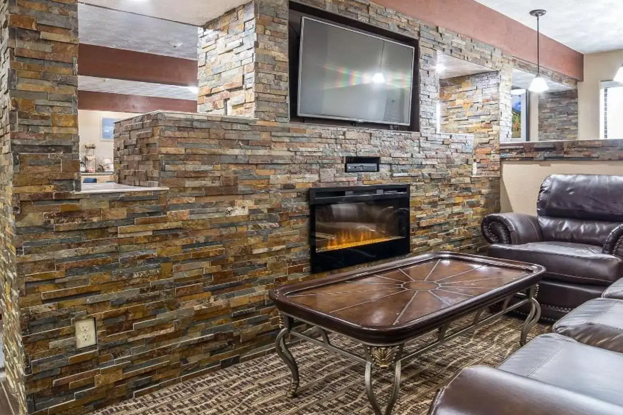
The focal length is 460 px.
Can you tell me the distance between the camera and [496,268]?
2.57 metres

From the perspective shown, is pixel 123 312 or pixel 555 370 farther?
pixel 123 312

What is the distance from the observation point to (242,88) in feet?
9.93

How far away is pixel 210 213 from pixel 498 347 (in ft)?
6.14

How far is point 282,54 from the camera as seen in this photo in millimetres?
2999

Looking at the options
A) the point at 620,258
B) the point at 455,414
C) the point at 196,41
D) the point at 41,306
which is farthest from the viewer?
the point at 196,41

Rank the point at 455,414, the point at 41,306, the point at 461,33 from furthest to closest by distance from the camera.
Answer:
the point at 461,33 → the point at 41,306 → the point at 455,414

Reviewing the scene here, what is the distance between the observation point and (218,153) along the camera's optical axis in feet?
9.03

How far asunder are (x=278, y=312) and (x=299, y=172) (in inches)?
35.6

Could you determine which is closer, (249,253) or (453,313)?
(453,313)

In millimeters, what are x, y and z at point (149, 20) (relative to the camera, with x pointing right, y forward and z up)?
(-1541, 4890, 1870)

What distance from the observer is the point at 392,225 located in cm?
368

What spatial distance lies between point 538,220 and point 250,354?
2485mm

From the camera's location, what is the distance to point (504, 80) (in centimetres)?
473

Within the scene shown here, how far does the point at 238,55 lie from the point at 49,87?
1125 mm

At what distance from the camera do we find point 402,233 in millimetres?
3727

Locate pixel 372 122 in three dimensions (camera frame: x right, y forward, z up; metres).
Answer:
(0.50, 3.56, 0.67)

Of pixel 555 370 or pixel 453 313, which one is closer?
pixel 555 370

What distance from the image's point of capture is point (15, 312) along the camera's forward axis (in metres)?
2.36

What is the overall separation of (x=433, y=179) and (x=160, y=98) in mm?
7057

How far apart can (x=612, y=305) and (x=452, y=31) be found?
3.11 metres

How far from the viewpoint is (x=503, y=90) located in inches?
185

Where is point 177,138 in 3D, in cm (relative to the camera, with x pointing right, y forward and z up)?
(-68, 262, 38)
